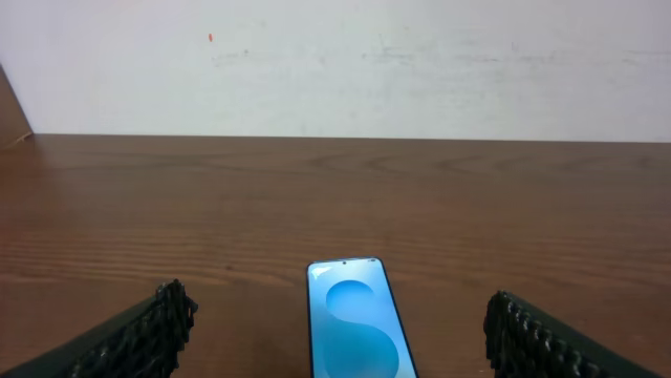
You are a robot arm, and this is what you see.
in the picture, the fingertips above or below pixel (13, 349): Above.
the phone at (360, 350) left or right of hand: Right.
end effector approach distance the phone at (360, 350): 10.6 cm.
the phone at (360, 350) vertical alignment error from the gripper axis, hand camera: Down: 14.9 cm.
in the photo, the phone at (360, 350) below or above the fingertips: Below.
